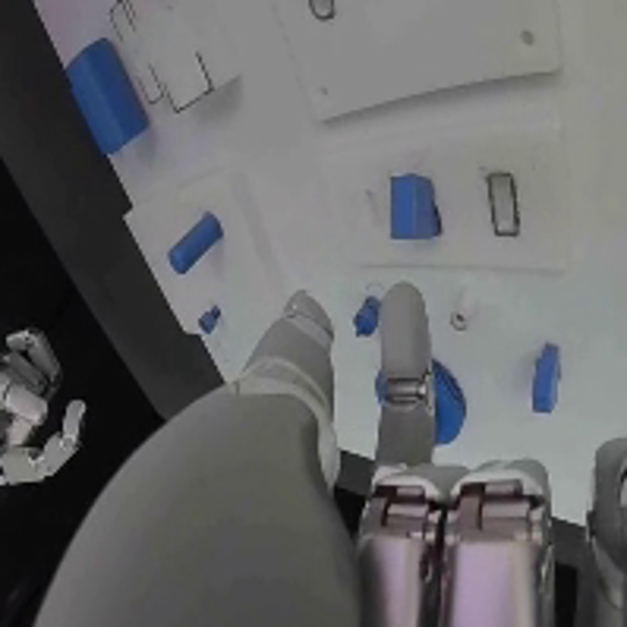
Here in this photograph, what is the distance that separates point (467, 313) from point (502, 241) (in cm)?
3.8

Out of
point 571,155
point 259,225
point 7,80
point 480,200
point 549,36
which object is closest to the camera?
point 549,36

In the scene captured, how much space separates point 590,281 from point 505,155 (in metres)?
0.058

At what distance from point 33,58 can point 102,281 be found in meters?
0.250

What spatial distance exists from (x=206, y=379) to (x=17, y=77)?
0.374 m

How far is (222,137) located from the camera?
0.259 meters

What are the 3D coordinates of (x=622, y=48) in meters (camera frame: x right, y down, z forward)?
(0.100, -0.077, 0.117)

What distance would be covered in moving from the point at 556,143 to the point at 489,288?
0.072 metres

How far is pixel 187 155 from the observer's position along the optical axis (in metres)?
0.287

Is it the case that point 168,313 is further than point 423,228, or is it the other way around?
point 168,313

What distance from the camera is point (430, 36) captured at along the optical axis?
152 mm

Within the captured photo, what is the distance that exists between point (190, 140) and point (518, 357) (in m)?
0.226

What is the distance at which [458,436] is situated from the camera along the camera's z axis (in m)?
0.282

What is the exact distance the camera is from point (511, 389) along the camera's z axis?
0.228 metres

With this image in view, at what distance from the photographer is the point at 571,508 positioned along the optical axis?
0.237 meters

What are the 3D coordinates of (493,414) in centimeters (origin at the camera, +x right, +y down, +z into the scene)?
(11.0, 4.7, 24.9)

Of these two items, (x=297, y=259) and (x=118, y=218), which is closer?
(x=297, y=259)

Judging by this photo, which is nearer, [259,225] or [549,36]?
[549,36]

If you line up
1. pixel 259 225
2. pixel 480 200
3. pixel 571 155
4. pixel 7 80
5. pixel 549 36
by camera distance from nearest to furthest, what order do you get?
pixel 549 36
pixel 571 155
pixel 480 200
pixel 259 225
pixel 7 80

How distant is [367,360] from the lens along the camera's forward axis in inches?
11.48

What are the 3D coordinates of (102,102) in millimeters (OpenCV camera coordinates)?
(-138, -117, 263)

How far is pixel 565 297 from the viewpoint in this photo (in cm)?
17.7

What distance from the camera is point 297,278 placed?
28.8 cm
